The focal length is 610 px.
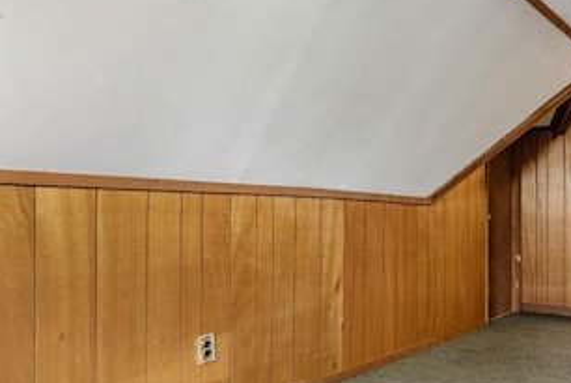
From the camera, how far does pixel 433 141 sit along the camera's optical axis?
122 inches

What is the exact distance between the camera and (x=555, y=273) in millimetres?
4754

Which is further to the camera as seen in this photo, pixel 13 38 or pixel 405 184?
pixel 405 184

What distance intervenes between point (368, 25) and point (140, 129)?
85 centimetres

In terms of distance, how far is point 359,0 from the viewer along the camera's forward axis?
2.03 meters

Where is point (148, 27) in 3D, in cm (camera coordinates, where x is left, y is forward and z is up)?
(36, 172, 44)

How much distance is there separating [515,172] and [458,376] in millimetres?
2607

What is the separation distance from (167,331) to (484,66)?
6.13 ft

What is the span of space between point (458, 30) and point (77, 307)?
1785mm

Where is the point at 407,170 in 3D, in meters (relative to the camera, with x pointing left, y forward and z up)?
(-0.66, 3.22, 0.11)

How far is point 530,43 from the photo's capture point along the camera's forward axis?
303 centimetres

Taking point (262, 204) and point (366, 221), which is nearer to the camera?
point (262, 204)

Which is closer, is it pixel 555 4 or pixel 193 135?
pixel 193 135

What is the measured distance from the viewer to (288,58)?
2.07m

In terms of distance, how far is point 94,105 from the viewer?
1.82 metres

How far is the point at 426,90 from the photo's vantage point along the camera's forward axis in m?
2.68

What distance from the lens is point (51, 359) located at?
1924 millimetres

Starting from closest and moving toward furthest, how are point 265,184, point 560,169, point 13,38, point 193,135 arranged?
point 13,38 → point 193,135 → point 265,184 → point 560,169

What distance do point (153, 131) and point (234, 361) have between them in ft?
3.30

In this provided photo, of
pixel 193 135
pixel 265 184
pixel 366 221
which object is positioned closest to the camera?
pixel 193 135

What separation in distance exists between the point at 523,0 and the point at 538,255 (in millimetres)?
2778

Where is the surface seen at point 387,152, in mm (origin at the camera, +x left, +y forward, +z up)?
(-502, 2925, 188)

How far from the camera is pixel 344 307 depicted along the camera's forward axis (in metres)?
3.01
